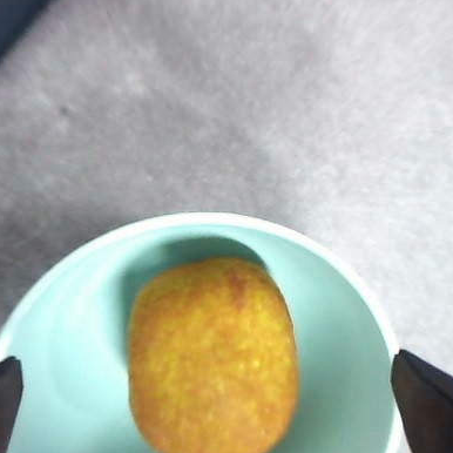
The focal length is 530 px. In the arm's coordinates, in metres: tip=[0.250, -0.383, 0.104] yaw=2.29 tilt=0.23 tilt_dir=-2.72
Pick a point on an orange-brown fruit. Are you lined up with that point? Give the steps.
Orange-brown fruit: pixel (213, 360)
Where the gripper would land: (204, 322)
Gap right in the picture: about 0.003 m
Gap up in the picture: about -0.012 m
Picture right, in the arm's axes = (cos(yaw), sin(yaw)) = (cos(2.29), sin(2.29)) = (-0.659, 0.752)
Picture up, in the arm's axes = (-sin(yaw), cos(yaw)) = (-0.752, -0.659)
Move = gap right * picture right + gap up * picture up = 0.003 * (-0.659, 0.752) + (-0.012) * (-0.752, -0.659) = (0.007, 0.010) m
Goal = tip + move = (0.250, -0.383) + (0.007, 0.010) = (0.257, -0.373) m
Distance to move = sqrt(0.007^2 + 0.010^2) = 0.012 m
Lined up (within 0.02 m)? 0.012 < 0.02, so yes
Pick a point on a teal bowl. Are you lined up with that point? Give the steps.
Teal bowl: pixel (73, 346)
Where the gripper would land: (204, 322)
Gap right in the picture: about -0.044 m
Gap up in the picture: about -0.016 m
Picture right, in the arm's axes = (cos(yaw), sin(yaw)) = (cos(2.29), sin(2.29)) = (-0.659, 0.752)
Picture up, in the arm's axes = (-sin(yaw), cos(yaw)) = (-0.752, -0.659)
Move = gap right * picture right + gap up * picture up = -0.044 * (-0.659, 0.752) + (-0.016) * (-0.752, -0.659) = (0.041, -0.023) m
Goal = tip + move = (0.250, -0.383) + (0.041, -0.023) = (0.291, -0.406) m
Distance to move = sqrt(0.041^2 + (-0.023)^2) = 0.047 m
Lined up (within 0.02 m)? 0.047 >= 0.02, so no
